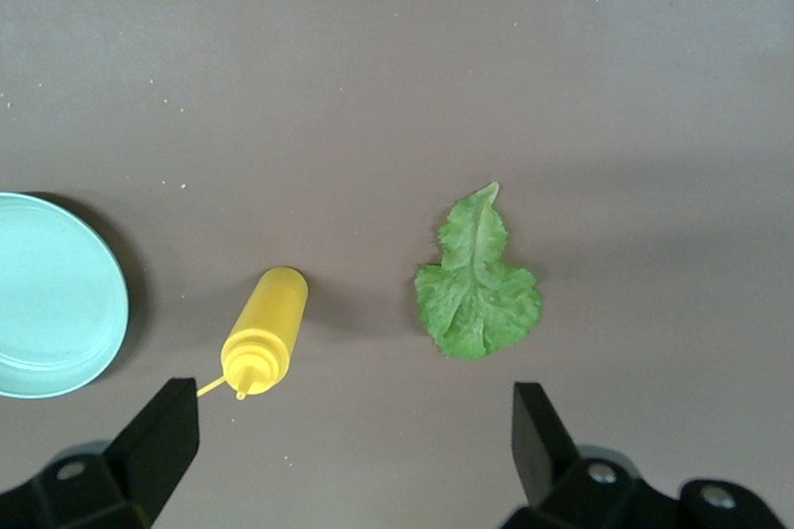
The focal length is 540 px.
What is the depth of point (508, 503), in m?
0.563
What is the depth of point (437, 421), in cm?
54.1
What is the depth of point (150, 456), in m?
0.120
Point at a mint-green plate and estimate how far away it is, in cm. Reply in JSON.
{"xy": [36, 282], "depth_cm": 49.9}
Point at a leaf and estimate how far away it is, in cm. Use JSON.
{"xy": [480, 303], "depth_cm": 50.2}
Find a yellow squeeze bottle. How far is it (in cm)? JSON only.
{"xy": [256, 354], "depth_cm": 35.9}
